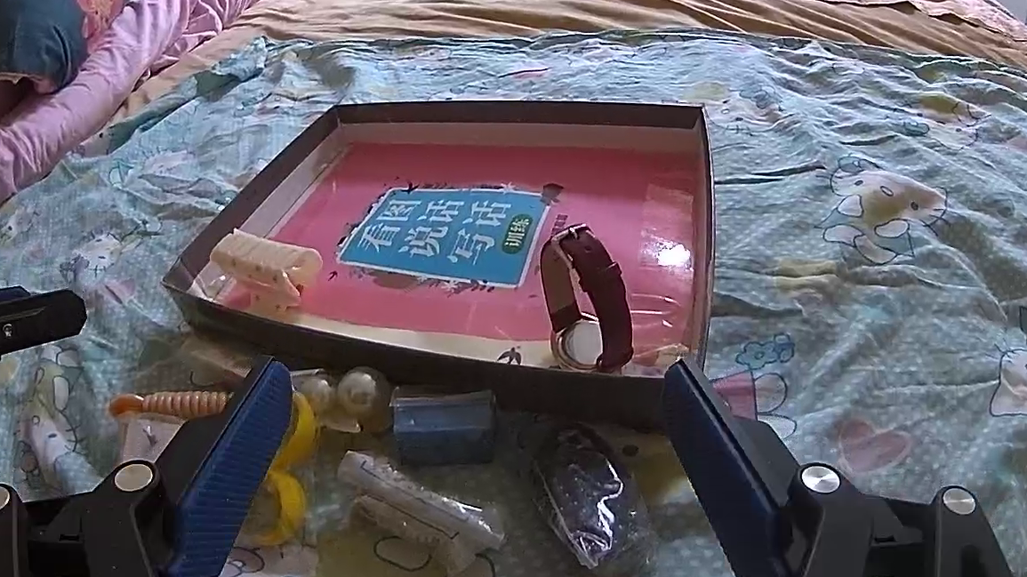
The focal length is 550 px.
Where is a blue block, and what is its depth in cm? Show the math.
Location: (443, 425)
Edge pixels: (391, 432), (496, 427)
Apparent size = √((496 - 391)² + (432 - 427)²) = 105 px
Actual size ≈ 4.2 cm
Depth = focal length × actual size / apparent size = 550 × 4.2 / 105 = 22.0 cm
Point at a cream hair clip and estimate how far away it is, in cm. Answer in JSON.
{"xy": [263, 271], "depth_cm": 29.2}
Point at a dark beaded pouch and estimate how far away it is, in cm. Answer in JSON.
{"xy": [592, 496], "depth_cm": 17.4}
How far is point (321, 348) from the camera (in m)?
0.250
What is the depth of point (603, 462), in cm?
18.8
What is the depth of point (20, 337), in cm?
14.4
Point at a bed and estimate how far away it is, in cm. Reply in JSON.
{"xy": [881, 100], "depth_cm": 38.1}
